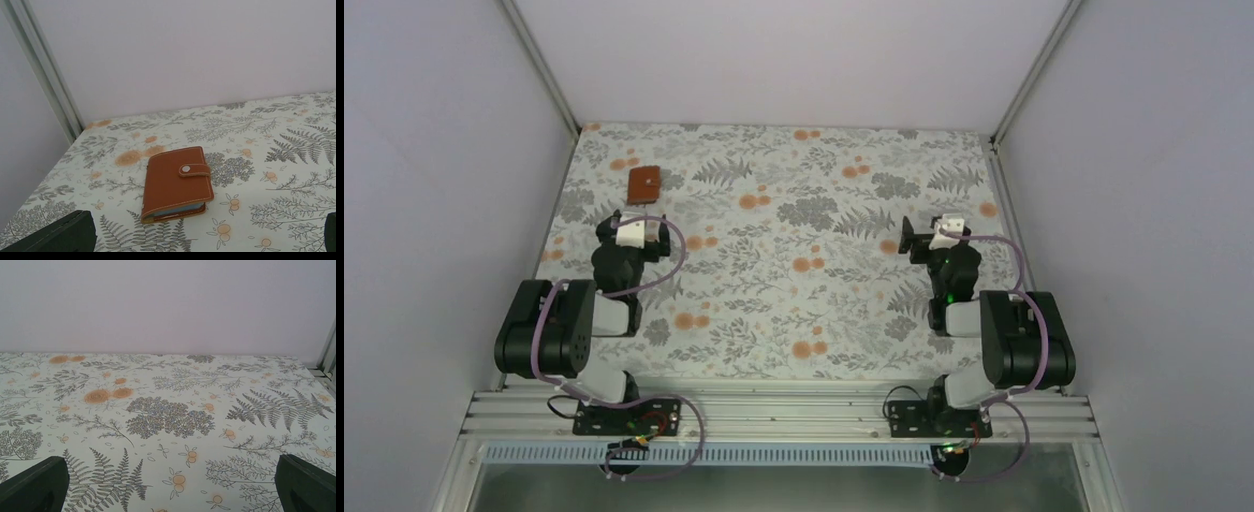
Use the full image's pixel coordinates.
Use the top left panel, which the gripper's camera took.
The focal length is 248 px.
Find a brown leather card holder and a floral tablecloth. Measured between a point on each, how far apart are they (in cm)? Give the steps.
Brown leather card holder: pixel (177, 183), depth ~ 28.6 cm
Floral tablecloth: pixel (316, 171), depth ~ 29.7 cm
Offset in the image plane ~ 16.7 cm
Depth offset = 29.7 - 28.6 = 1.1 cm
Straight-line distance = sqrt(offset in the image plane**2 + depth offset**2) = sqrt(16.7**2 + 1.1**2) = 16.7 cm
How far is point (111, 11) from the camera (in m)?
0.41
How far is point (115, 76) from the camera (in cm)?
47.0
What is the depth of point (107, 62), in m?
0.46
